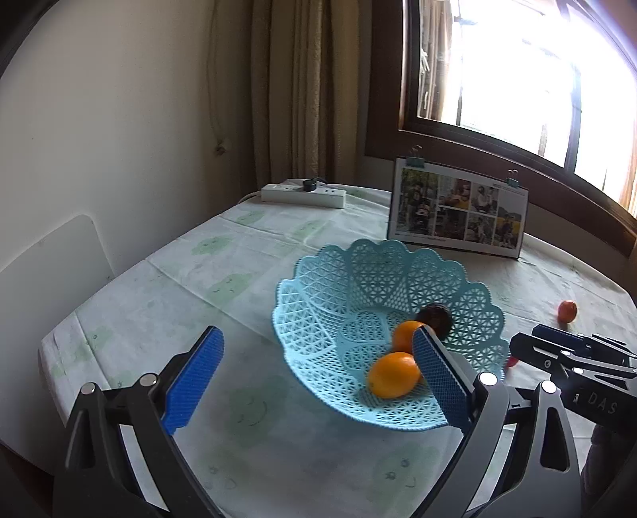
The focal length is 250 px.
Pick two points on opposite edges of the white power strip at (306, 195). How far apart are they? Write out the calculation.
Real size ≈ 18.8 cm
Opposite edges: (260, 191), (345, 199)
Apparent size = √((345 - 260)² + (199 - 191)²) = 85 px
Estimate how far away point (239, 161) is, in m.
0.796
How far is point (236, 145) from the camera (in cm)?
75.7
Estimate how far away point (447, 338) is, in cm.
21.7
